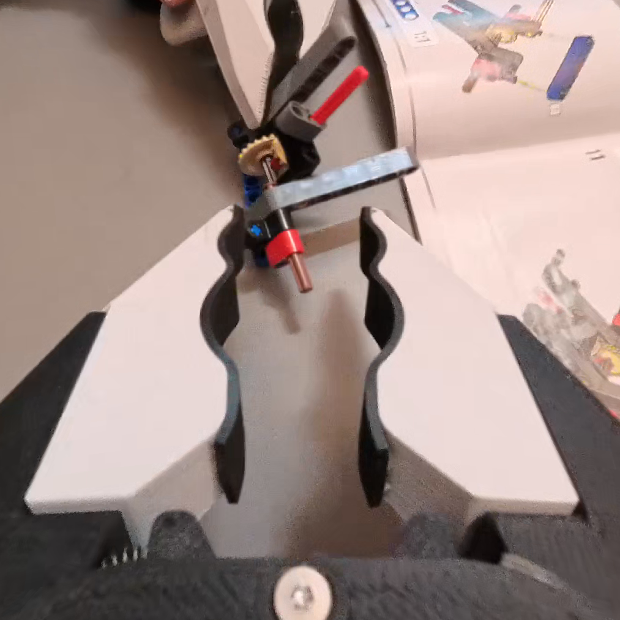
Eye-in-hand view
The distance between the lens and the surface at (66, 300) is 7 in.
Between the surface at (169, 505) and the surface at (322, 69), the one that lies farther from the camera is the surface at (322, 69).
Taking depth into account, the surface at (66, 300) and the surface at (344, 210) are 4 in apart.
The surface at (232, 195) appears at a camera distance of 8 in.
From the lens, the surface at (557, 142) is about 8 in away.
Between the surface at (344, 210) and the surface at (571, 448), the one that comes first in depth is the surface at (571, 448).
